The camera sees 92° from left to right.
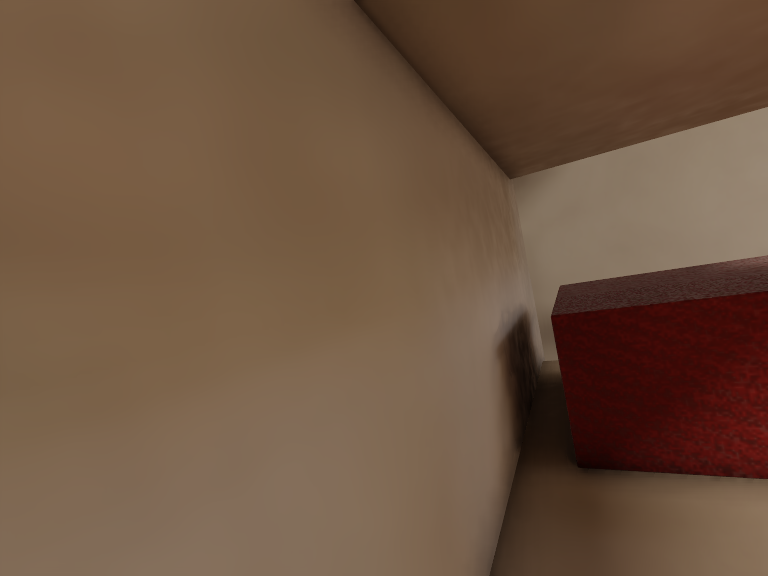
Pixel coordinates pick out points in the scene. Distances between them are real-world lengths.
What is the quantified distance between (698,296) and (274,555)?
39.5 cm

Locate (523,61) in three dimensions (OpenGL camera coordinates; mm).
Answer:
(121, 196, -320)

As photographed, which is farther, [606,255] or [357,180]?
[606,255]

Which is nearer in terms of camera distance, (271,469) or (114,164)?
(114,164)

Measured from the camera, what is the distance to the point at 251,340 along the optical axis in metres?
0.112

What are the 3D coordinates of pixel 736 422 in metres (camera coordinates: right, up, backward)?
(0.304, -0.116, -0.319)

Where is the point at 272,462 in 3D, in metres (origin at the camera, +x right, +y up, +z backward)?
(-0.034, -0.053, -0.112)

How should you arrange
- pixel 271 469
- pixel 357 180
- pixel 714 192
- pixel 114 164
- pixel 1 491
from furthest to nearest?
pixel 714 192
pixel 357 180
pixel 271 469
pixel 114 164
pixel 1 491

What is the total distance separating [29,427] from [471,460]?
0.266 metres

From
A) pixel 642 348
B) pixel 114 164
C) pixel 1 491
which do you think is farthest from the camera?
pixel 642 348

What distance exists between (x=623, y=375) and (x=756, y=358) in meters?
0.097

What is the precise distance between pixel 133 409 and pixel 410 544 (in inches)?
5.96

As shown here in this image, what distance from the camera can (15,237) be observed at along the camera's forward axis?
6.8 cm

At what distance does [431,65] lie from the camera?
0.983 ft

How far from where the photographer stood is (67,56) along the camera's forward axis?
0.080 metres

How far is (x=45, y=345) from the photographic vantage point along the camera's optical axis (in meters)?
0.069

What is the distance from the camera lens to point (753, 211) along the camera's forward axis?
3.950ft

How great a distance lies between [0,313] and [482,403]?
1.040 ft

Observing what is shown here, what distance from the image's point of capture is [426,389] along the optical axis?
0.222 m

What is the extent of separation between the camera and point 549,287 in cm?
149.9

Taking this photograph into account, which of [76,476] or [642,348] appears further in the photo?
[642,348]

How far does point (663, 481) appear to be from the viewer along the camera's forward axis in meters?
0.336

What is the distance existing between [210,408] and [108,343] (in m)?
0.030
